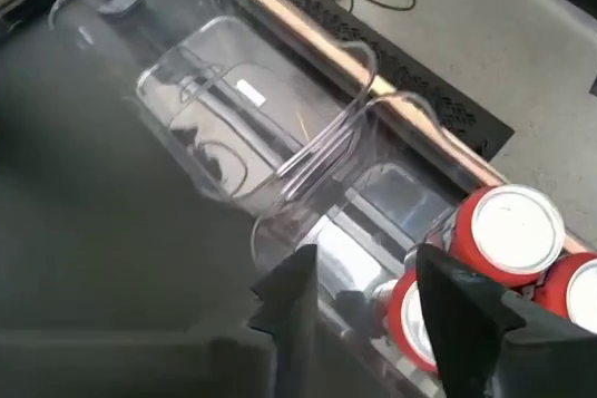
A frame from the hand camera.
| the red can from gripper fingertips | 4.5 in |
